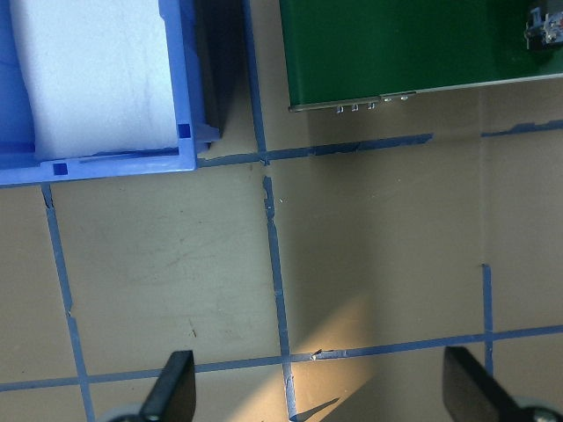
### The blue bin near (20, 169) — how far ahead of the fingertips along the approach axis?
That'd be 5.9 in.

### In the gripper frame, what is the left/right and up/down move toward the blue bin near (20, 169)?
Go 8.2 in left and 2.9 in up.

